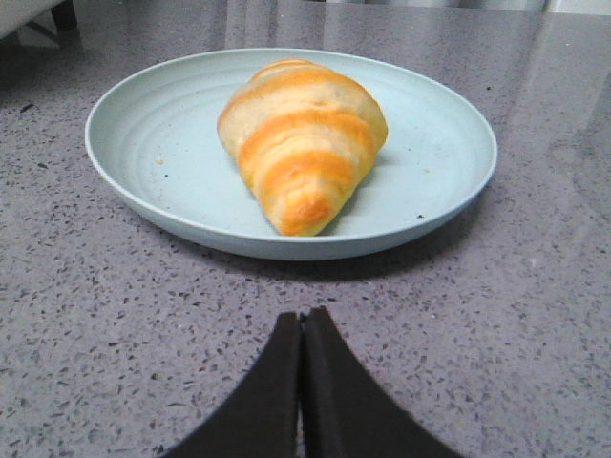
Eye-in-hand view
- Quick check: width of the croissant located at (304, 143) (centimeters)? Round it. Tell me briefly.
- The real-world width of the croissant located at (304, 143) is close to 7 cm.
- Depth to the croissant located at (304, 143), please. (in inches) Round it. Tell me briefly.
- The depth of the croissant located at (304, 143) is 8 in.
